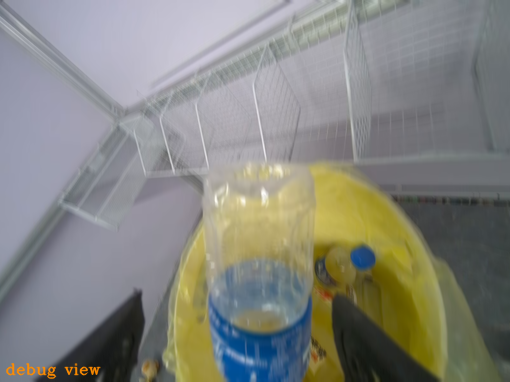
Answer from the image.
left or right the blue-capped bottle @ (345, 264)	right
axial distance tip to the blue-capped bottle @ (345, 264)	7.9 inches
